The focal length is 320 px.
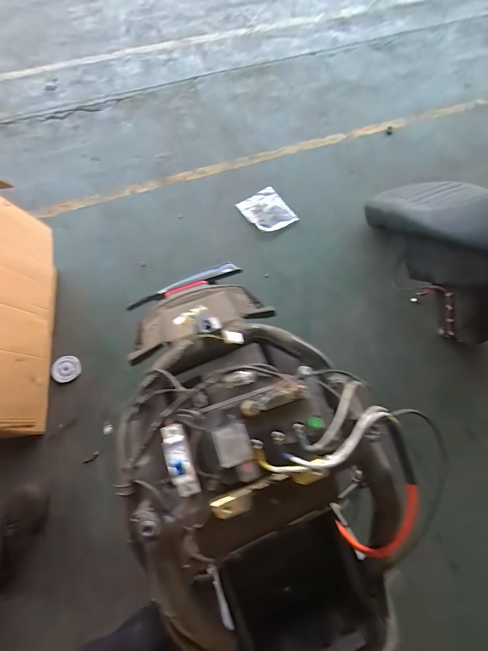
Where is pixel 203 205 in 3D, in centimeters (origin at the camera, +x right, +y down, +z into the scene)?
(-15.8, -47.5, 127.5)

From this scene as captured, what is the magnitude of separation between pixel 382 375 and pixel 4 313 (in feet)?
3.936

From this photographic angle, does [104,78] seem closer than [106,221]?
No

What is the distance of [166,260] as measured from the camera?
4.061ft

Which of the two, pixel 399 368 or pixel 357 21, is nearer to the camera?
pixel 399 368

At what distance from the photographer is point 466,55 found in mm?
1583

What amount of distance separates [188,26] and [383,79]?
3.235 feet

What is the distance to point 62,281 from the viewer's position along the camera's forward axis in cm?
116.1

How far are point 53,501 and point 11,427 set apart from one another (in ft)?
1.106

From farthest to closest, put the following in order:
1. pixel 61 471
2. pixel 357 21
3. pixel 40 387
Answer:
pixel 357 21 > pixel 61 471 > pixel 40 387

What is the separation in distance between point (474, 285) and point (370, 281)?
32.3 cm

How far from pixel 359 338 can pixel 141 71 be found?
1.508m

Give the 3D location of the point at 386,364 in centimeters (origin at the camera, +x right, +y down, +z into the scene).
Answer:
(53.5, 14.7, 121.2)

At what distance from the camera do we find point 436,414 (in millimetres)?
1155

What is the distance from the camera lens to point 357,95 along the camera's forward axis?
4.830 ft

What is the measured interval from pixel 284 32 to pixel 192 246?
4.349 feet

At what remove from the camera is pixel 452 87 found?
1505 mm

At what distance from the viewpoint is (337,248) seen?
1260mm

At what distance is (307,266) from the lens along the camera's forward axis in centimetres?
125.5

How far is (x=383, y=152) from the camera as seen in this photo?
142.2 cm

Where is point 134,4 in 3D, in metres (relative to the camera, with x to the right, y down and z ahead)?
(-0.539, -1.574, 1.582)

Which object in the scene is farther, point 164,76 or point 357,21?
point 357,21

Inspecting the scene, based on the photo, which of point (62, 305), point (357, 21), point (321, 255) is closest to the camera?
point (62, 305)
